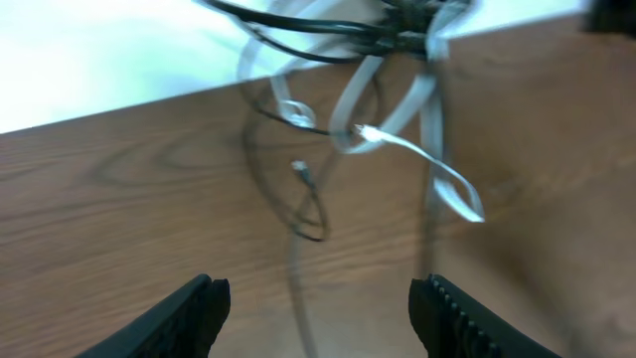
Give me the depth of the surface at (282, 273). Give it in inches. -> 16.7 inches.
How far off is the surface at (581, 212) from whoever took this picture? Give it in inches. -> 20.7 inches.
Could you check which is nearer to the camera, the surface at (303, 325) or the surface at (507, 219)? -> The surface at (303, 325).
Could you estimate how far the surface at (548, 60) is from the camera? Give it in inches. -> 25.9 inches.
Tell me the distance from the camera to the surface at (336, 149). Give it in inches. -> 20.0 inches.
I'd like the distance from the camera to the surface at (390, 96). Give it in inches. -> 22.2 inches.
